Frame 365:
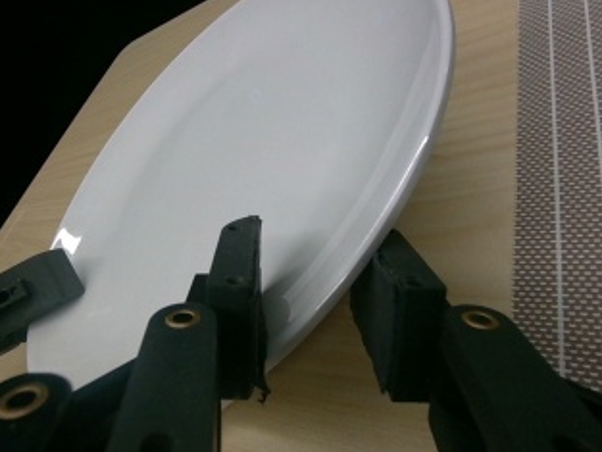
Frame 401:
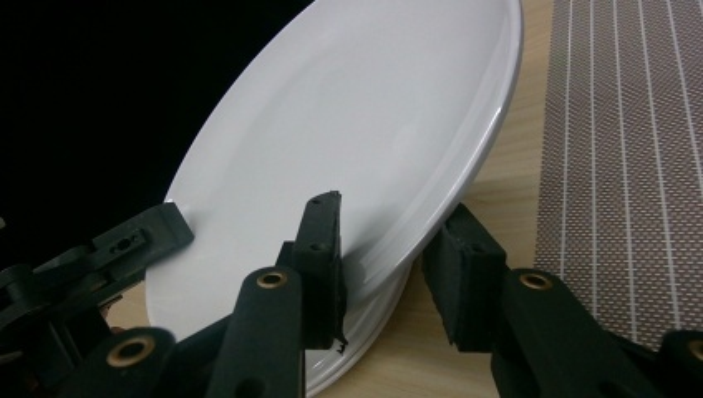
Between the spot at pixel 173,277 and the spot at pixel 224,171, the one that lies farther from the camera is the spot at pixel 224,171.
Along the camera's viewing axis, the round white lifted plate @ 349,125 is 18 centimetres out.
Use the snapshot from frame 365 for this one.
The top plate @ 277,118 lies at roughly 18 centimetres from the camera.
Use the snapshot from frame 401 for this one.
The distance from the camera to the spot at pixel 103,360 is 5 centimetres.
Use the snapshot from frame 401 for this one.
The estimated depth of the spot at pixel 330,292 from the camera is 7 centimetres.
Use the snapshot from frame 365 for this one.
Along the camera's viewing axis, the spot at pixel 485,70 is 20 centimetres out.
